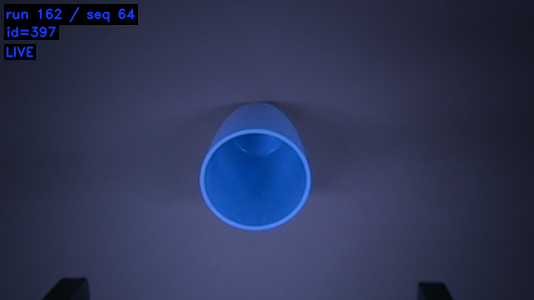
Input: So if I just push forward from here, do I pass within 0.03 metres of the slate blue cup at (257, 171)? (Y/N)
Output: N.
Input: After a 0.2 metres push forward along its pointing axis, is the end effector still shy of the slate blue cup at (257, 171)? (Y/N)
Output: Y.
